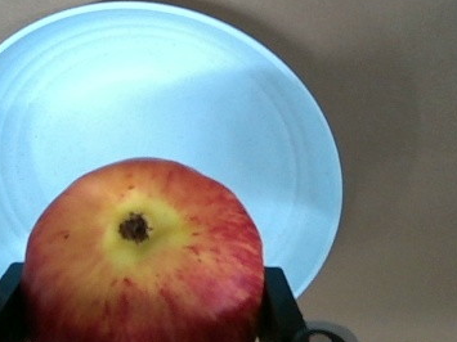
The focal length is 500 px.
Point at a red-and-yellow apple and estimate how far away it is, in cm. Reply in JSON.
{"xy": [144, 297], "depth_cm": 11.7}
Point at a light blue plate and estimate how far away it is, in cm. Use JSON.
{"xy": [148, 90], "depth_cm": 24.9}
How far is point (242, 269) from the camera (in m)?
0.127
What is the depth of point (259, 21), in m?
0.235
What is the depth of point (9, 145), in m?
0.263
